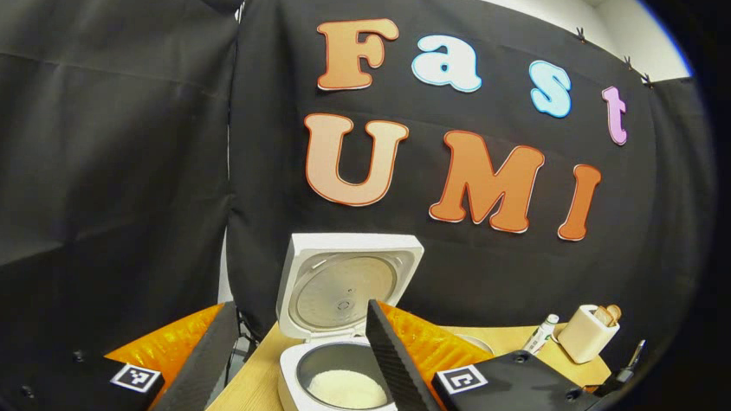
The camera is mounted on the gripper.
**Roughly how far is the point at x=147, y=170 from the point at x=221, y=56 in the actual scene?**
approx. 50.1 cm

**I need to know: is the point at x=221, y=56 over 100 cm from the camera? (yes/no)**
no

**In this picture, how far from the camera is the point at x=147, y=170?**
approx. 48.0 cm

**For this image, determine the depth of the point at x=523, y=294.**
approx. 84.1 cm

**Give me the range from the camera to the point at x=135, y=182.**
approx. 44.7 cm

